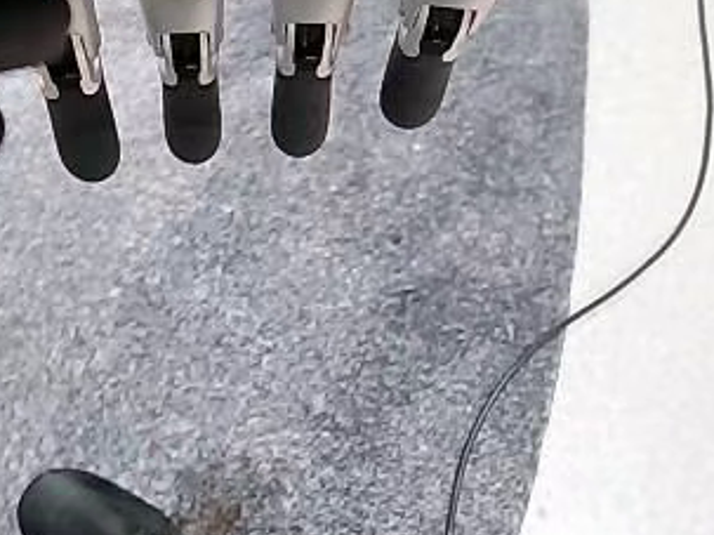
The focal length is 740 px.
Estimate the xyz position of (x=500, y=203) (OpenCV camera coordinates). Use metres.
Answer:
(0.125, -0.054, 0.698)

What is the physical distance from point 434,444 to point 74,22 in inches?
20.63

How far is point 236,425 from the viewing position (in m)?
0.575

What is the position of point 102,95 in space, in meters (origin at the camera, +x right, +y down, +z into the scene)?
(-0.053, -0.036, 0.154)

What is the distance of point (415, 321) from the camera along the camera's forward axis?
0.639 metres

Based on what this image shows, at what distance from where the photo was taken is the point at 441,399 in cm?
62.0

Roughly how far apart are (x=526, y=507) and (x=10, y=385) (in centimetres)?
41.4

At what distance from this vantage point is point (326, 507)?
22.38 inches

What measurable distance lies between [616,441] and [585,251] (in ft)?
0.545

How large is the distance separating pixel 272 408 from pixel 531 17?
18.32 inches

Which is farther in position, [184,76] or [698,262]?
[698,262]

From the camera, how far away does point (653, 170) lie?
29.45 inches

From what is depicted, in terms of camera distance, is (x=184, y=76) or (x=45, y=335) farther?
(x=45, y=335)

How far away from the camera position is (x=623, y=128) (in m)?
0.758

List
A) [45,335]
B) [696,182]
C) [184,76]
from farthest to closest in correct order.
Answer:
1. [696,182]
2. [45,335]
3. [184,76]

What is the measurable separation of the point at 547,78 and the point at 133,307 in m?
0.448

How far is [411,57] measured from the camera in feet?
0.516

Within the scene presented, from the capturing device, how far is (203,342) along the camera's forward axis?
592 millimetres

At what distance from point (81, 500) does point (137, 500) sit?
4.2 centimetres

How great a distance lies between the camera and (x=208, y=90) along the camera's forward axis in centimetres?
16.3

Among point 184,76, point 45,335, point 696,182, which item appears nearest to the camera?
point 184,76

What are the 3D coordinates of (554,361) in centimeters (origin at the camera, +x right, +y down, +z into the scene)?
(16.2, 8.1, 65.5)

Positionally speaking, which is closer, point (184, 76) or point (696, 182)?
point (184, 76)
